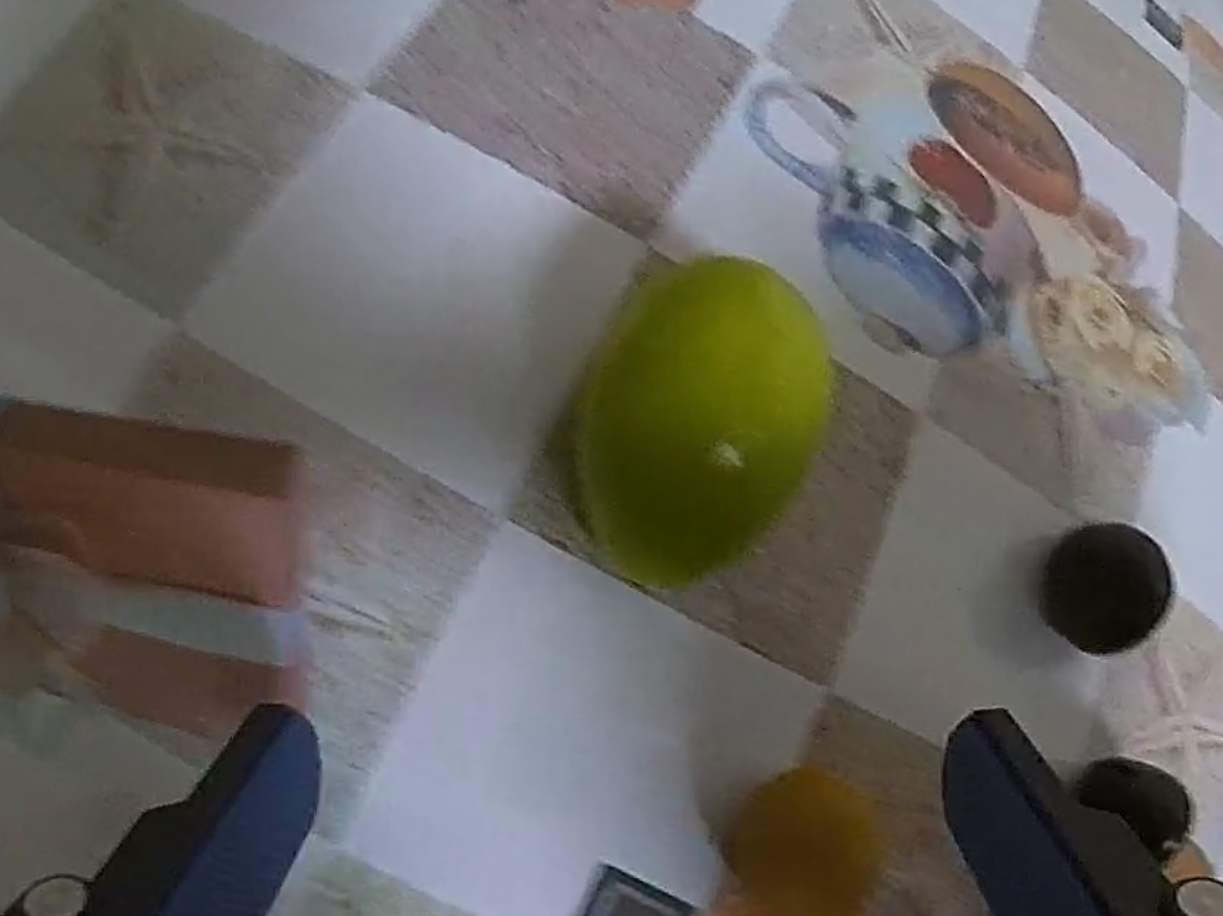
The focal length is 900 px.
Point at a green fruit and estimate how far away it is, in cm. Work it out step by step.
Position in the image: (703, 402)
Opposite edges: (621, 573), (772, 271)
Span in pixels = sqrt((772 - 621)^2 + (573 - 271)^2) = 338 px
Physical span ≈ 5.3 cm
Distance = focal length * physical span / span in pixels = 900 * 5.3 / 338 = 14.1 cm
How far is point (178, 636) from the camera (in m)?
0.130
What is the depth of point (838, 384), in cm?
17.9
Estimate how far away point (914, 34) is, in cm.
21.5
